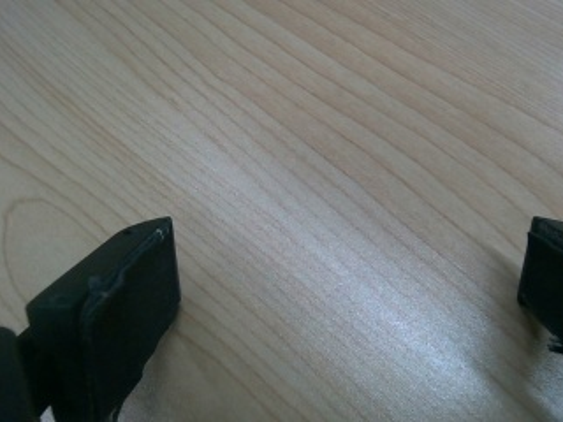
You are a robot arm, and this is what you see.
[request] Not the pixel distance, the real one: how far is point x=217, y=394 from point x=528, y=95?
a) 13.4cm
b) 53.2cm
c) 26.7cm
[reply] a
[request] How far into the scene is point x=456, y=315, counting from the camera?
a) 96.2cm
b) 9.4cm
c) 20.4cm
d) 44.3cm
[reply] b
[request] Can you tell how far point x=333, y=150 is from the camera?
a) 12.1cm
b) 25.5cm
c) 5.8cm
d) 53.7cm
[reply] a
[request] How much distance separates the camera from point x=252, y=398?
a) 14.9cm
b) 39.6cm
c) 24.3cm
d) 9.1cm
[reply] d
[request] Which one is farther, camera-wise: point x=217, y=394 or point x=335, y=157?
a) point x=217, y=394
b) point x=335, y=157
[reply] b
